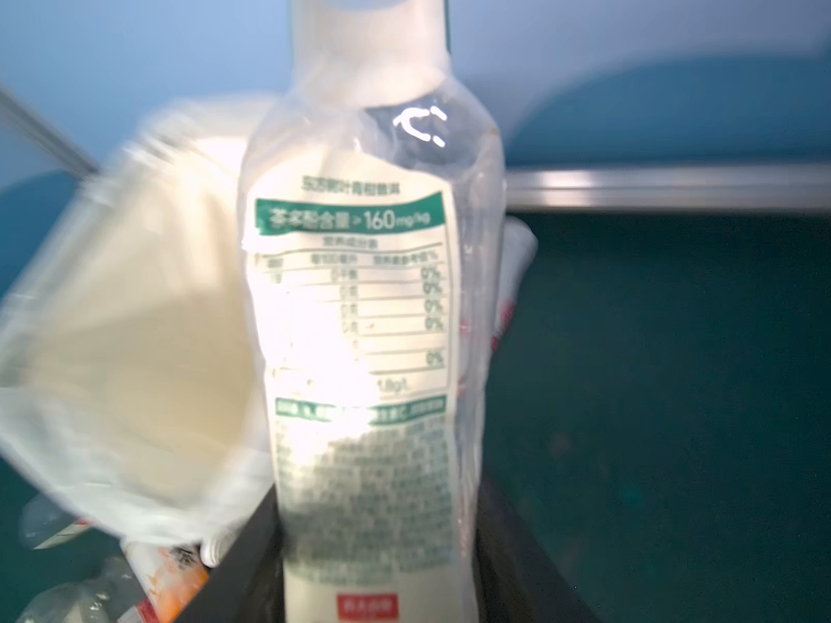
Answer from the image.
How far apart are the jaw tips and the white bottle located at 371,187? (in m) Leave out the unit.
0.073
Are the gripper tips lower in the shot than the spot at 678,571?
no
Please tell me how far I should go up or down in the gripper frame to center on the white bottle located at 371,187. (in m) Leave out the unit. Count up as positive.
0.072
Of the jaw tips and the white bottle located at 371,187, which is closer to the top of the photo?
the white bottle located at 371,187
